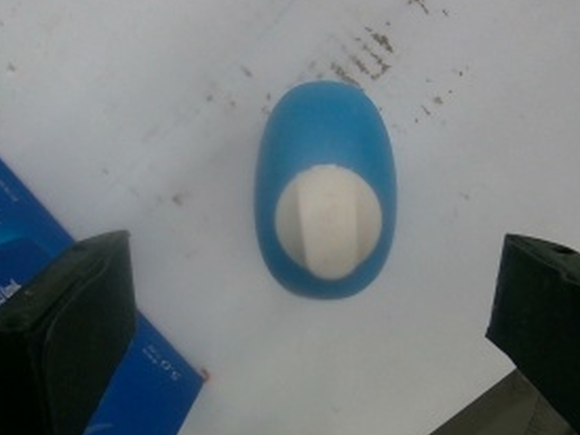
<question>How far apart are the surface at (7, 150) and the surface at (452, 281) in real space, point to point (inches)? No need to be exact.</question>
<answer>13</answer>
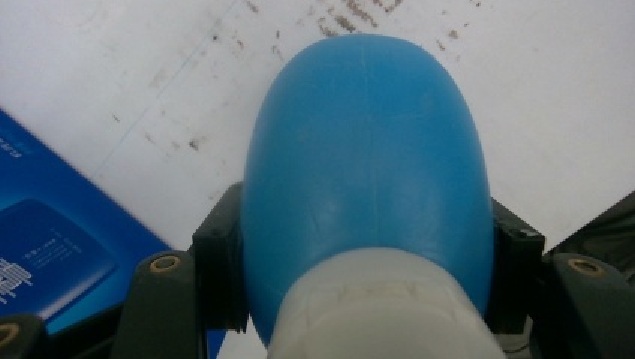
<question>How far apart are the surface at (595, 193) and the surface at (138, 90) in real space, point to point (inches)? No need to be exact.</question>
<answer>14</answer>
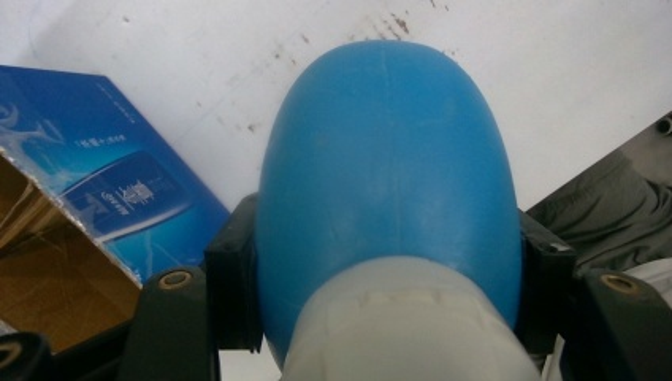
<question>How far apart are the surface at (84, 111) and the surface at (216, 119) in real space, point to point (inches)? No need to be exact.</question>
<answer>4</answer>
